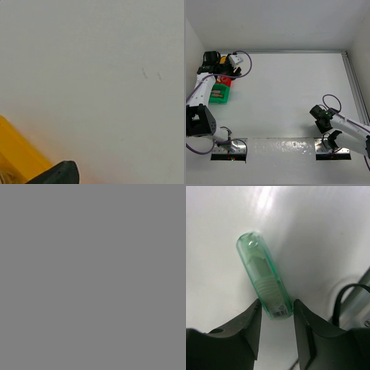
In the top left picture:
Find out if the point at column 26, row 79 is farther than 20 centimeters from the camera Yes
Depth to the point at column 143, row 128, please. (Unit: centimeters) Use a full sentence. Seen from the camera, the point at column 143, row 128 lies at a depth of 37.0 centimeters.
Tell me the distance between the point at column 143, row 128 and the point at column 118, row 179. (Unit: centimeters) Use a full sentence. The real-world distance between the point at column 143, row 128 and the point at column 118, row 179 is approximately 6.0 centimeters.
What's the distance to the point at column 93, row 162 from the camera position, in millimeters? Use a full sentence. Measured from the camera, the point at column 93, row 162 is 390 millimeters away.
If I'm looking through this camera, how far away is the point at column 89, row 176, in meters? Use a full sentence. Along the camera's viewing axis, the point at column 89, row 176 is 0.390 meters out.
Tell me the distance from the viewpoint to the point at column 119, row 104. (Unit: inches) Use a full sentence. From the viewpoint of this photo, the point at column 119, row 104 is 15.3 inches away.
